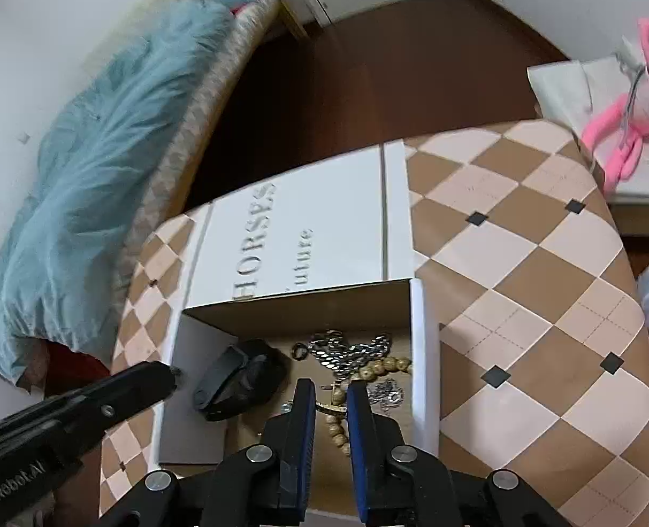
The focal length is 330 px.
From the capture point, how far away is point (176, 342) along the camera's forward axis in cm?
22.3

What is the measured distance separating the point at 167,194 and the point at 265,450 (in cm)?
63.5

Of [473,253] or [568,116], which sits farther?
[568,116]

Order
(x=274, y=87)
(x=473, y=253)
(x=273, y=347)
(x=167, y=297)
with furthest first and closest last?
(x=274, y=87)
(x=167, y=297)
(x=273, y=347)
(x=473, y=253)

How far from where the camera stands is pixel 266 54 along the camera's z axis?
6.466 ft

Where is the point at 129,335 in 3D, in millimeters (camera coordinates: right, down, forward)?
(-262, 89, 379)

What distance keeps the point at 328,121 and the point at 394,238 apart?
3.496 ft

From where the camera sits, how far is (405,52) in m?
1.233

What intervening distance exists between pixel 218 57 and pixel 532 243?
3.460ft

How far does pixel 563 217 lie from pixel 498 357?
0.121m

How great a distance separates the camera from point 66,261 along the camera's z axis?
1.276ft

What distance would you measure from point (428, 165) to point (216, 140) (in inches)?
60.01

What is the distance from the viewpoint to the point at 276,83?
5.206 ft

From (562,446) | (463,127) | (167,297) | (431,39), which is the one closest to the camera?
(562,446)

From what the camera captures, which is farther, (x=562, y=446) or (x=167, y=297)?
(x=167, y=297)

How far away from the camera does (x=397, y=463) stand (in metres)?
0.066

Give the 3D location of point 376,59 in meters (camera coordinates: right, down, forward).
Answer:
(0.230, -0.954, 1.299)

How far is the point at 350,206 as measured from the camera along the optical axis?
300mm

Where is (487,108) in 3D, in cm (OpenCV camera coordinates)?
(51.3, -51.4, 88.4)

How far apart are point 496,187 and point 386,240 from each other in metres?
0.104

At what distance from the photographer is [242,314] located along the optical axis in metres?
0.227

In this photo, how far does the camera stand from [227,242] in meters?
0.359

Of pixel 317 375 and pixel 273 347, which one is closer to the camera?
pixel 317 375
